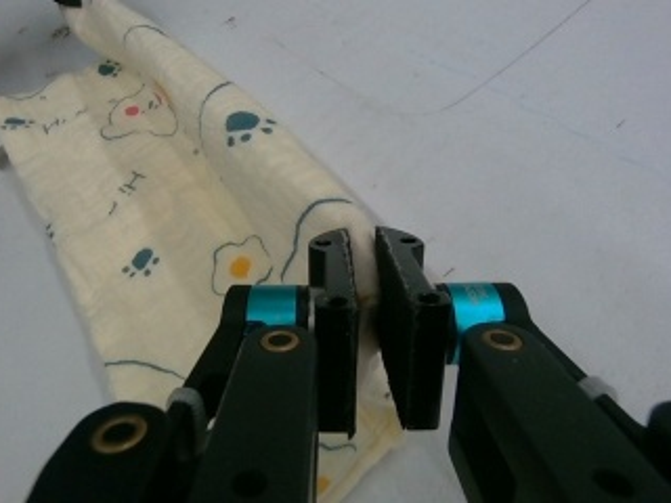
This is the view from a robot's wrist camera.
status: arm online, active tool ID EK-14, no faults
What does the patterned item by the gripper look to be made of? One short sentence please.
It looks like a thin, soft woven fabric.
Which is further into the scene, the cloth @ column 183, row 198 or the spot at pixel column 504, row 455?
Farther: the cloth @ column 183, row 198
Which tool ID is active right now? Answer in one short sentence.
The active tool ID is EK-14.
Does the spot at pixel column 347, row 40 lie farther from the camera than the spot at pixel column 602, row 200? Reply YES or NO.
YES
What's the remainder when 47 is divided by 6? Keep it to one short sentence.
The remainder is 5.
Measure the spot at pixel column 504, row 455 to the cloth @ column 183, row 198, straight line.
7.1 inches or so.
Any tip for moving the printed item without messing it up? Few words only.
Pinch the edge gently, lift slowly.
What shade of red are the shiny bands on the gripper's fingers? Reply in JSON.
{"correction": "the shiny bands are not red", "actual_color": "bright blue/teal"}
